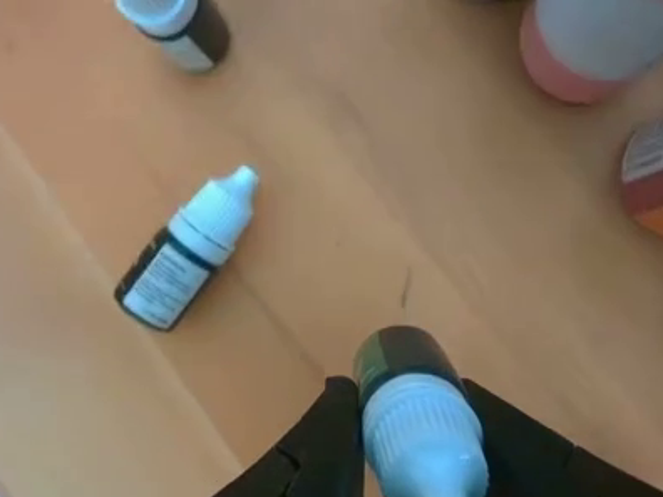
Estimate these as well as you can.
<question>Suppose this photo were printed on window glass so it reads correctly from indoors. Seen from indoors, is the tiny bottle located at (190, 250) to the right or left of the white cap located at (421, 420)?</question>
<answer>left</answer>
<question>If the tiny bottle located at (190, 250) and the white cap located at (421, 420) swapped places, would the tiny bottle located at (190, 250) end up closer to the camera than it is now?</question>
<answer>yes</answer>
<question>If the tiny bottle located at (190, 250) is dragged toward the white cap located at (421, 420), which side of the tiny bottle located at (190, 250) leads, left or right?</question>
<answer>right</answer>
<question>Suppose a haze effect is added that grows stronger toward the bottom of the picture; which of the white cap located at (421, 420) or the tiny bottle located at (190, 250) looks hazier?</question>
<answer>the white cap</answer>
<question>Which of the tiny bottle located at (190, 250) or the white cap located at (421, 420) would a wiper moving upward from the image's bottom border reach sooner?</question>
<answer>the white cap</answer>
